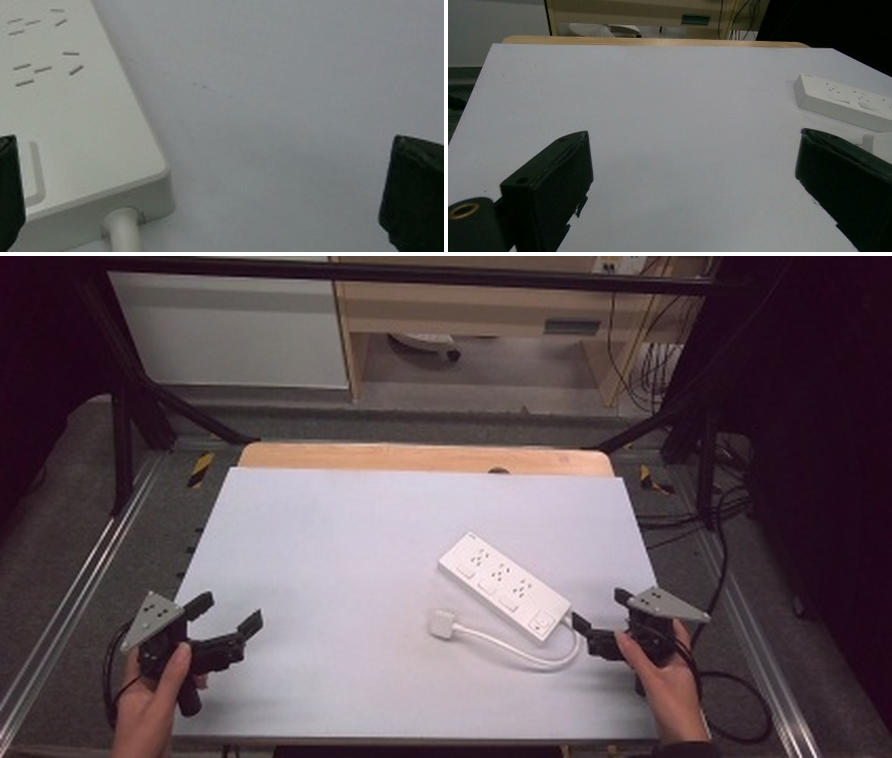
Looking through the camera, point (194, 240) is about 6 in away.
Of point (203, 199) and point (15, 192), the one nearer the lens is point (15, 192).
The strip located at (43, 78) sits 7 in from the camera.
